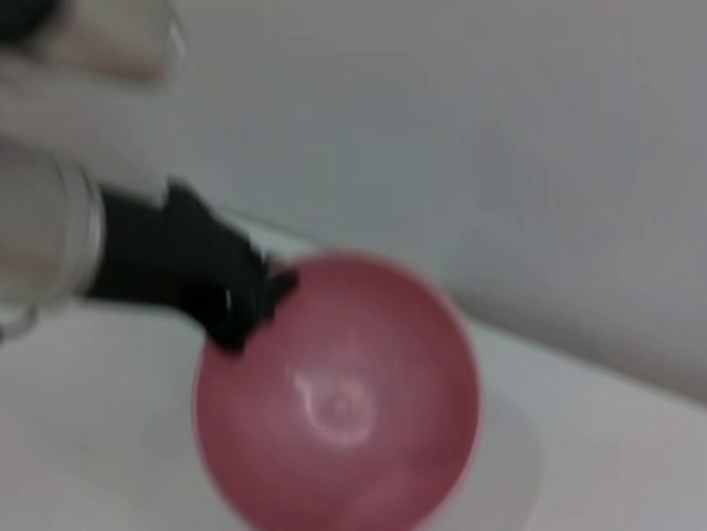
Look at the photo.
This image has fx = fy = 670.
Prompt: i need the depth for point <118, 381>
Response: approximately 53.8 cm

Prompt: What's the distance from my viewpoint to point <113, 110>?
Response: approximately 70.6 cm

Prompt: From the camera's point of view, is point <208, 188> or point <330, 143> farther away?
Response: point <208, 188>

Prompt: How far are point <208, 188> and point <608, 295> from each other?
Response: approximately 41.3 cm

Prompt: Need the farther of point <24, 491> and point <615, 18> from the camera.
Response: point <24, 491>

